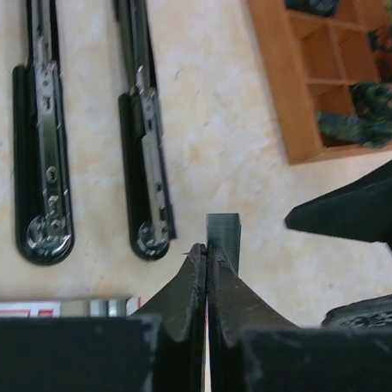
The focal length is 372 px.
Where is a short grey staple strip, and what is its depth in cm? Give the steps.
Location: (222, 232)
Opposite edges: (207, 243), (240, 243)
Size in the image = 240 - 207 = 33 px
Physical size: about 1.3 cm
Depth = focal length * physical size / size in the image = 372 * 1.3 / 33 = 14.7 cm
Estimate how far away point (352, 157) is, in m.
0.535
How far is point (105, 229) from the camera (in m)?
0.310
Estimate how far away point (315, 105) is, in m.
0.480
